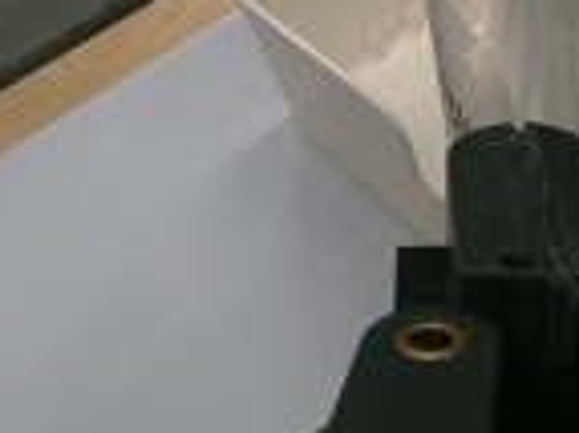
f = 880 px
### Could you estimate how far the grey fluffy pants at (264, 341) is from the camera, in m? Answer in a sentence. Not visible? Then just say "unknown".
unknown

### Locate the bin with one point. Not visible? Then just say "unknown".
(317, 6)

